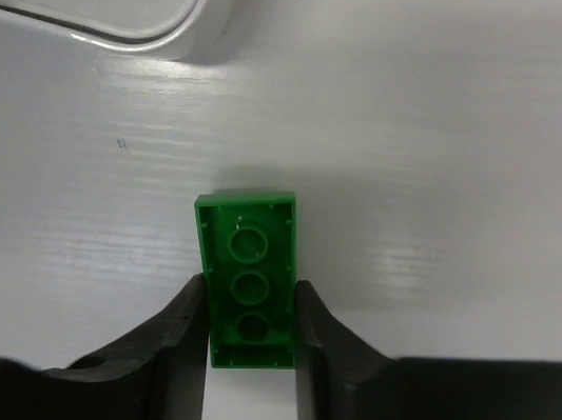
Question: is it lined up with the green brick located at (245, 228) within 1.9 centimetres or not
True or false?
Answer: False.

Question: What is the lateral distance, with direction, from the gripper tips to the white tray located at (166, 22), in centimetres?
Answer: Left 1.7 centimetres.

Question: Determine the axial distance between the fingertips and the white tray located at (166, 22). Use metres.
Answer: 0.012 metres.

